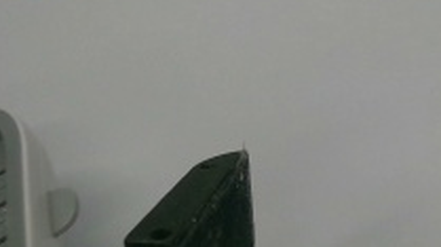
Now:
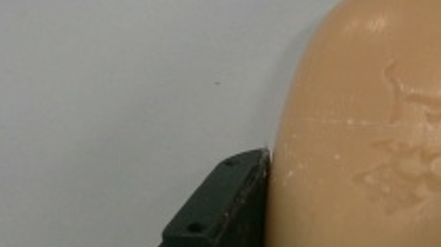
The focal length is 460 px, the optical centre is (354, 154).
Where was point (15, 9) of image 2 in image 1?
[357, 41]
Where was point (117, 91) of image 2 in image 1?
[406, 78]
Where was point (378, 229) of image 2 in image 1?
out of view
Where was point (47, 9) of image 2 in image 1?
[372, 44]
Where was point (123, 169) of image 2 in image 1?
[411, 105]
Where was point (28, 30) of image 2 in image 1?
[364, 50]
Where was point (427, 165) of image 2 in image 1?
out of view
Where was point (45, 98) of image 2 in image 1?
[374, 75]
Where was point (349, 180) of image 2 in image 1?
out of view
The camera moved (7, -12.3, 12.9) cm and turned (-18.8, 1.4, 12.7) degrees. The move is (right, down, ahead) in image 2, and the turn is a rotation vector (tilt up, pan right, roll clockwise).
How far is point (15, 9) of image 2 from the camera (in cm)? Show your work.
Same point in image 1: (357, 41)
Lens distortion: small
Without the rotation = (357, 41) rotated by (18.8, -1.4, -12.7) degrees = (298, -135)
Parallax in x = 298 − 15 = 283 px
Pixels from centre = 298 − 354 = -56 px
Depth = (focal length × move right − pixels from centre × move ahead) / parallax = (460 × 7 − (-56) × 12.9) / 283 = (3220 − (-722.4)) / 283 = 3942.4 / 283 = 13.9 cm
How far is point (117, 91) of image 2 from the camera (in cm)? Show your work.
Same point in image 1: (406, 78)
Lens distortion: small
Without the rotation = (406, 78) rotated by (18.8, -1.4, -12.7) degrees = (362, -101)
Parallax in x = 362 − 117 = 245 px
Pixels from centre = 362 − 354 = 8 px
Depth = (focal length × move right − pixels from centre × move ahead) / parallax = (460 × 7 − 8 × 12.9) / 245 = (3220 − 103.2) / 245 = 3116.8 / 245 = 12.7 cm
